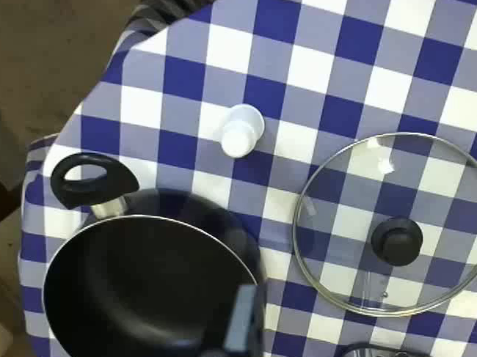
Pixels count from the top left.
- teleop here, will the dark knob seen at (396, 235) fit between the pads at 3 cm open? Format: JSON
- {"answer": false}
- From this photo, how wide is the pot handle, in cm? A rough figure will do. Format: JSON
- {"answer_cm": 5}
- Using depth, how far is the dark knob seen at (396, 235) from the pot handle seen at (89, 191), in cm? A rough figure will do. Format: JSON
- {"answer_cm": 33}
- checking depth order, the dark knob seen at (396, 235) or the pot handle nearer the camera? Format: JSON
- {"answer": "pot handle"}
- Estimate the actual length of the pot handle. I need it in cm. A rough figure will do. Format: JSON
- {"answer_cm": 8}
